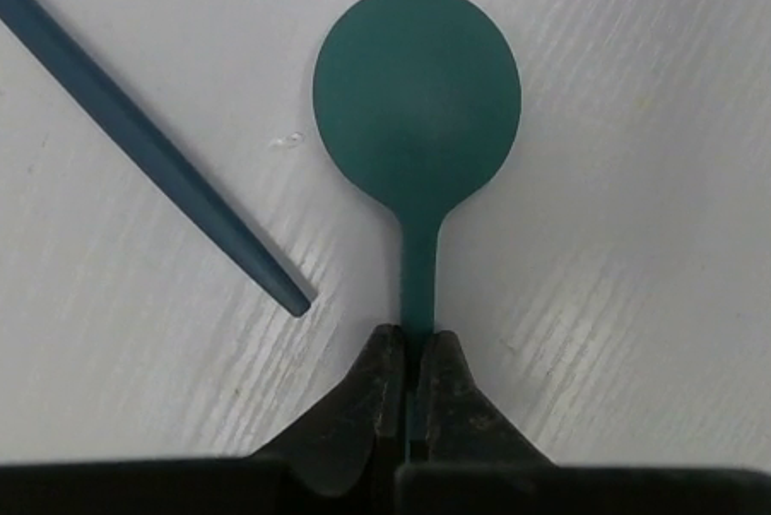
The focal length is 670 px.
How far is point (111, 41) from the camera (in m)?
0.13
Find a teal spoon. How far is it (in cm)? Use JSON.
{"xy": [416, 84], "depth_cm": 12.8}
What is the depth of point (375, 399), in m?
0.10
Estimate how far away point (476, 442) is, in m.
0.08
